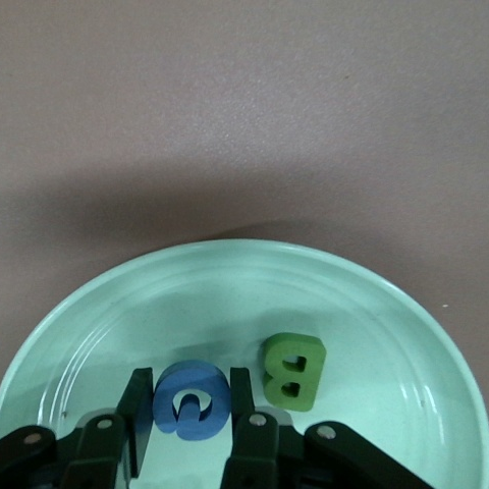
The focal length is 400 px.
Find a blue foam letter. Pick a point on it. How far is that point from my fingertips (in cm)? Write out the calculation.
Where the fingertips would meet: at (190, 389), depth ≈ 16.4 cm
Blue foam letter: at (189, 402), depth ≈ 14.8 cm
Ahead = object depth - fingertip depth = 14.8 - 16.4 = -1.6 cm
Right of the fingertips ≈ 0.1 cm
Down from the fingertips ≈ -0.1 cm
Distance = √(ahead² + right² + down²) = √((-1.6)² + 0.1² + (-0.1)²) = 1.6 cm
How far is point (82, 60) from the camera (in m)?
0.149
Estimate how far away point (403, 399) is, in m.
0.170
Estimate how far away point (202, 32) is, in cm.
14.7
